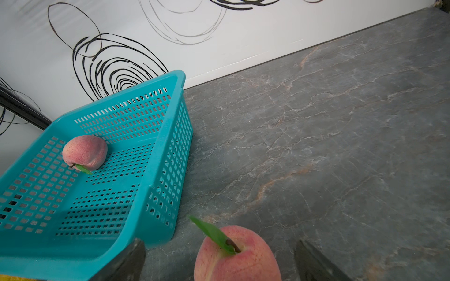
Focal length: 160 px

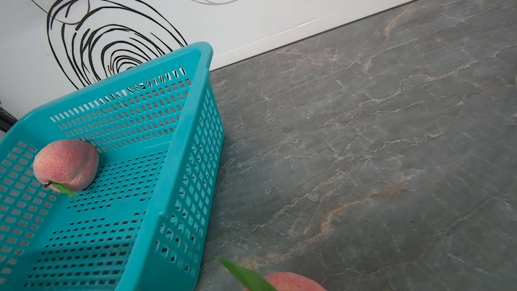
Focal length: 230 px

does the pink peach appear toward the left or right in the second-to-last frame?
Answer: left
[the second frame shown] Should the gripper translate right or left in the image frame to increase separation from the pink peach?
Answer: right
